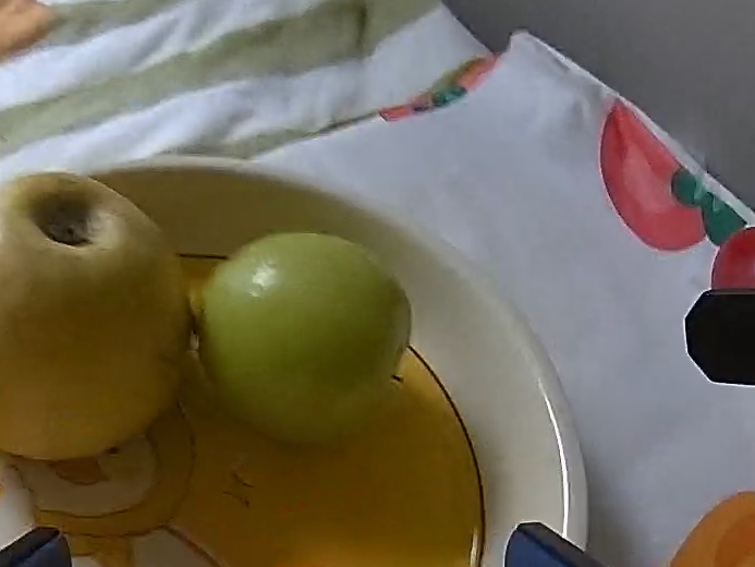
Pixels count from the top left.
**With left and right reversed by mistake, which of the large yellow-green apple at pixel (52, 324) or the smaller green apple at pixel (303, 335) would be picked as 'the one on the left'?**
The smaller green apple.

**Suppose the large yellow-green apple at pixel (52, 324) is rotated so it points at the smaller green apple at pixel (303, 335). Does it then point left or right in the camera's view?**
Right.

